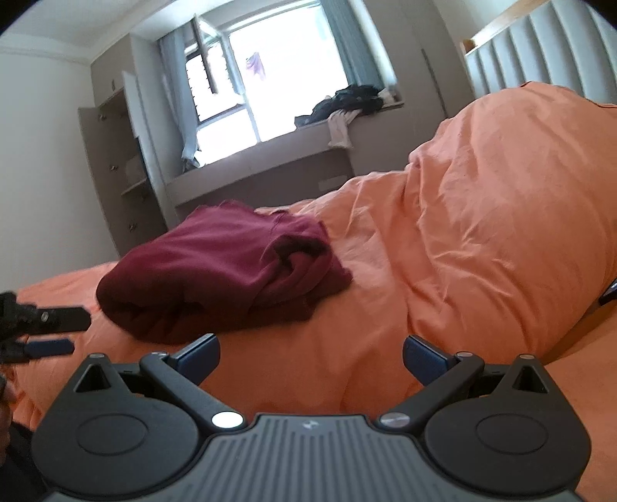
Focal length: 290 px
- What's the camera's distance to the spot at pixel <214, 294>?
- 0.7 feet.
- What's the camera's distance to the spot at pixel <273, 187>?
- 7.8 feet.
- What's the camera's distance to the spot at pixel <354, 162>?
- 5.8 feet.
- What's the camera's distance to the spot at pixel <137, 139>?
- 5.4 feet.
- What's the camera's distance to the spot at pixel <373, 44>?
- 5.4 feet.
- What's the camera's distance to the spot at pixel <376, 105>?
- 5.3 feet.
